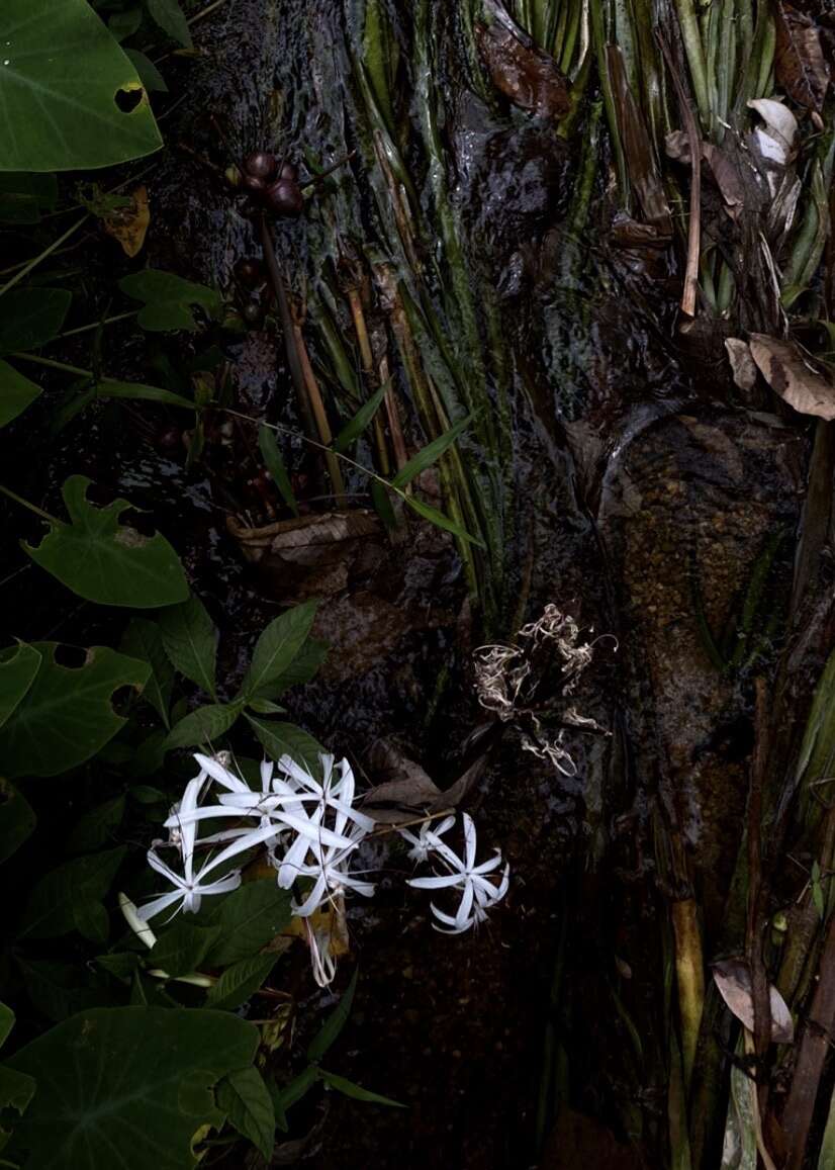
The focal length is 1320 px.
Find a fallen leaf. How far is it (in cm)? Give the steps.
Position in the image: (411, 784)
Edge pixels: (365, 792), (474, 785)
Apparent size = √((474 − 365)² + (792 − 785)²) = 109 px
Physical size ≈ 11.0 cm
Depth = focal length × physical size ÷ apparent size = 1320 × 11.0 ÷ 109 = 133.2 cm
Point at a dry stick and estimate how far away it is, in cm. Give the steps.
Position in the image: (759, 888)
Edge pixels: (755, 681), (762, 1116)
Apparent size = √((762 − 755)² + (1116 − 681)²) = 435 px
Physical size ≈ 43.5 cm
Depth = focal length × physical size ÷ apparent size = 1320 × 43.5 ÷ 435 = 132.0 cm
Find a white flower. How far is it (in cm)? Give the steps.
Position in the image: (466, 882)
Edge pixels: (461, 932), (471, 818)
Apparent size = √((471 − 461)² + (932 − 818)²) = 114 px
Physical size ≈ 10.6 cm
Depth = focal length × physical size ÷ apparent size = 1320 × 10.6 ÷ 114 = 122.7 cm
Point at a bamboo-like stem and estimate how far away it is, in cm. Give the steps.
Position in the image: (688, 979)
Edge pixels: (686, 900), (688, 1089)
Apparent size = √((688 − 686)² + (1089 − 900)²) = 189 px
Physical size ≈ 19.3 cm
Depth = focal length × physical size ÷ apparent size = 1320 × 19.3 ÷ 189 = 134.8 cm
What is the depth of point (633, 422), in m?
1.459
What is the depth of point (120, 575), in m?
1.161
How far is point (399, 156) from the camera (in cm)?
143.7
